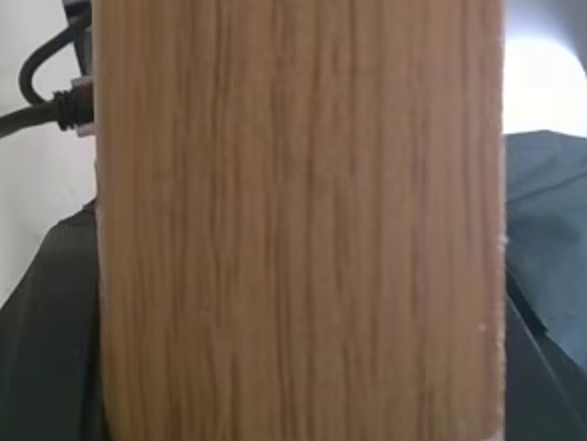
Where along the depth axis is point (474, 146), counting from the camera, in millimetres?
58
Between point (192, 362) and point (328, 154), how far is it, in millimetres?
18
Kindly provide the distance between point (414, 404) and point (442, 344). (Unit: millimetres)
5
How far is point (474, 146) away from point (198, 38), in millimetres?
21
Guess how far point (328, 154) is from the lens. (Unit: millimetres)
56
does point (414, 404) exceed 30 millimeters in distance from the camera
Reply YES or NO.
YES
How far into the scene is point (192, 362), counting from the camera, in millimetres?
57
